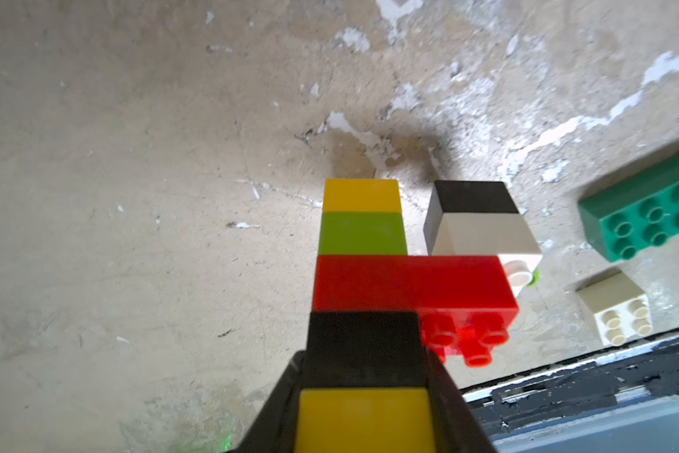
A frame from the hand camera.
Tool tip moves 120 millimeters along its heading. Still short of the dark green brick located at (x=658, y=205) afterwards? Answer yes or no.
No.

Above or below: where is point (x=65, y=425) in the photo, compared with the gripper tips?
Below.

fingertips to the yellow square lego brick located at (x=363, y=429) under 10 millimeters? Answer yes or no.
No.

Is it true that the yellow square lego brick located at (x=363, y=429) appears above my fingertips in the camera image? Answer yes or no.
No.

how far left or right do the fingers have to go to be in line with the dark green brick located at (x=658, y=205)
Right 148 millimeters.

